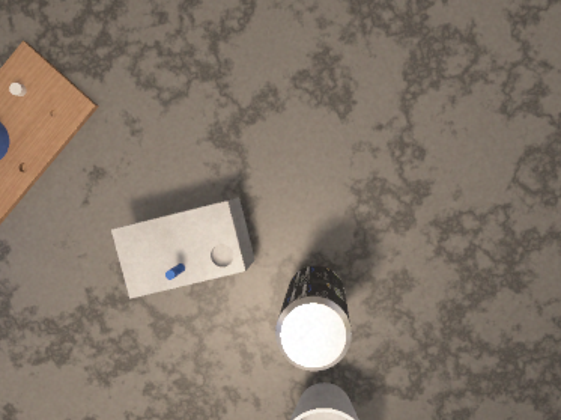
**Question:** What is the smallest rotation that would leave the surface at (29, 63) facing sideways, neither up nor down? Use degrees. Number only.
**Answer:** 90

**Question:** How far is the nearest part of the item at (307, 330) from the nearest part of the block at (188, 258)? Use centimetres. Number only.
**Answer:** 3.8

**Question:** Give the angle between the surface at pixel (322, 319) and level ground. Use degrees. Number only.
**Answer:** 0

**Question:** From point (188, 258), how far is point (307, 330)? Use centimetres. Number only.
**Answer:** 13.2

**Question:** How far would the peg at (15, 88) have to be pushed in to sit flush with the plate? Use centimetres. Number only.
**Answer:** 0.8

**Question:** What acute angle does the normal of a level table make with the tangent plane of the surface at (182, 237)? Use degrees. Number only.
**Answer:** 90

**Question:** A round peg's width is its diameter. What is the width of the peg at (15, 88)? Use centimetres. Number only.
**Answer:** 1.1

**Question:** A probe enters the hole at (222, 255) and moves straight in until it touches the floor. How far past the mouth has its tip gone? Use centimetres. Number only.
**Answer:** 0.9

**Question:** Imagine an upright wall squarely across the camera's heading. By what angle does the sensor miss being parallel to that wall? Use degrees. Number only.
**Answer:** 84

